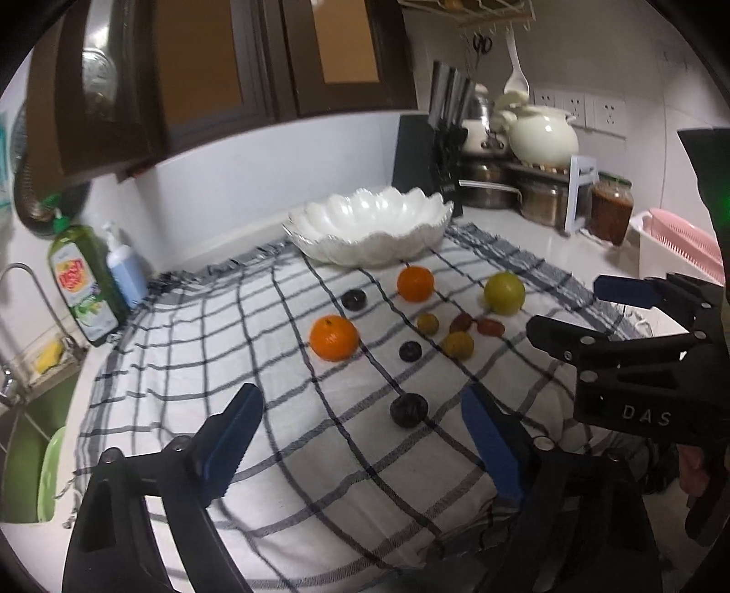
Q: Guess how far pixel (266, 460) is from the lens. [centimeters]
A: It's roughly 19.0 centimeters from the lens.
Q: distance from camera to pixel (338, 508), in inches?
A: Somewhere near 6.1 inches.
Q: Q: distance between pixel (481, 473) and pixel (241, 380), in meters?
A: ~0.235 meters
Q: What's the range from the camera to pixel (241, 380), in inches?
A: Estimated at 10.4 inches.
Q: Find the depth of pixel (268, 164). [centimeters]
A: 49.6 centimeters from the camera.
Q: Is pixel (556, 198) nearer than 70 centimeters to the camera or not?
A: yes
